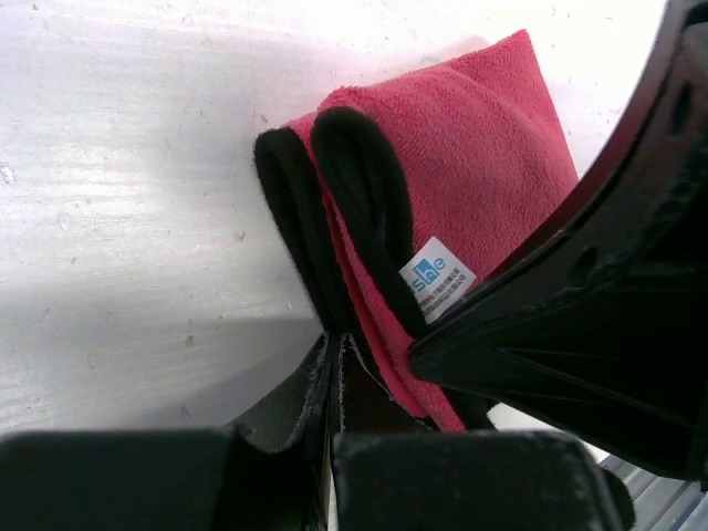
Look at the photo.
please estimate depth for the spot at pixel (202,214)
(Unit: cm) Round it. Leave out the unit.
13
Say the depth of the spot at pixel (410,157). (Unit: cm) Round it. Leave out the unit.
14
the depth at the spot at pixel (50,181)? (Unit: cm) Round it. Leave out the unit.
11
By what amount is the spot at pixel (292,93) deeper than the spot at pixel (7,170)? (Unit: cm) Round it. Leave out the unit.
4
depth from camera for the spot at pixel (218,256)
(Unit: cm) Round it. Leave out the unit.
13
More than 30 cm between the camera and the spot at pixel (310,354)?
No.
